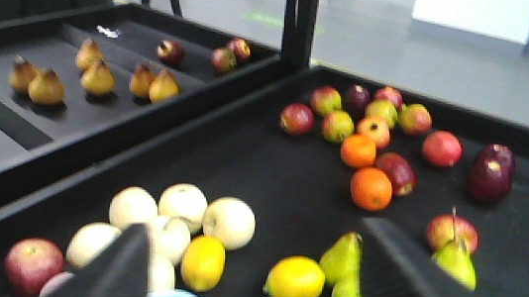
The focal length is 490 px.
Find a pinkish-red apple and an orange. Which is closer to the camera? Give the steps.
Pinkish-red apple: at (34, 259), depth ≈ 66.1 cm
Orange: at (370, 185), depth ≈ 89.5 cm
Comparison: 66.1 < 89.5
Answer: pinkish-red apple
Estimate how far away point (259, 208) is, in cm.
90.6
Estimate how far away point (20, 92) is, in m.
1.216
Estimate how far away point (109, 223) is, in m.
0.852
